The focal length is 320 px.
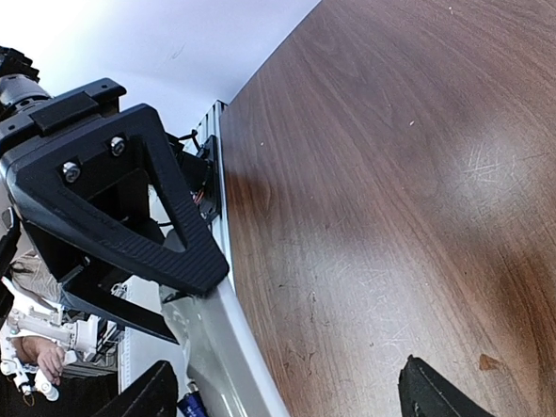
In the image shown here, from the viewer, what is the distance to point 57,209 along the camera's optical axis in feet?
0.275

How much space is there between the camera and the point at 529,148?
179 millimetres

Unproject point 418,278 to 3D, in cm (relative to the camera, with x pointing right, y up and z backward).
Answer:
(10.7, -5.3, -22.5)

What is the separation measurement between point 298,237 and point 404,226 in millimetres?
127

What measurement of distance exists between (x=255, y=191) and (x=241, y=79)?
1.077 feet

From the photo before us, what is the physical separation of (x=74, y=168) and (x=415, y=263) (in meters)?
0.230

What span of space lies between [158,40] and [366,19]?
15.95 inches

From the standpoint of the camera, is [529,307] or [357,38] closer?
[529,307]

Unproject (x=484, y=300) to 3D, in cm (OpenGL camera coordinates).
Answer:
(14.0, -6.2, -17.9)

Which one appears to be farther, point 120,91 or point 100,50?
point 100,50

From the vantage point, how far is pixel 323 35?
440mm

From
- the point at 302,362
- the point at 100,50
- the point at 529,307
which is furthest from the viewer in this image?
the point at 100,50

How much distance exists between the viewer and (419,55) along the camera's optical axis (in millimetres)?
286

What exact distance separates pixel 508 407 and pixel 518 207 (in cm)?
13.5

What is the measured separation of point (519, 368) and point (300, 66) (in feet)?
1.535

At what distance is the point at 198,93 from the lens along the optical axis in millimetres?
663

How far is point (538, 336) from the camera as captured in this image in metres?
0.141

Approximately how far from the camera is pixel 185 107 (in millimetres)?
689

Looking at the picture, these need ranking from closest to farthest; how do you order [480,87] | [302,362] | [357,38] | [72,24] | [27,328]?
[480,87] < [302,362] < [357,38] < [72,24] < [27,328]

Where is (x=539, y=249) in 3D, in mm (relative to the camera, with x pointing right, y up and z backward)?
(170, -27, -158)

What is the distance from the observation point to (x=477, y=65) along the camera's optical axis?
0.749ft

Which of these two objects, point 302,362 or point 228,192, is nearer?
point 302,362

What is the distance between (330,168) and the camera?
34.0cm
